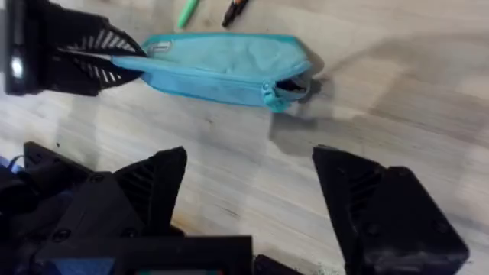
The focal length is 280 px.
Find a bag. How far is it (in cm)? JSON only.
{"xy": [243, 69], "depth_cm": 27.1}
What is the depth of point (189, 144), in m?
0.415
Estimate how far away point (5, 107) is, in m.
0.559
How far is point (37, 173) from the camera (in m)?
0.476
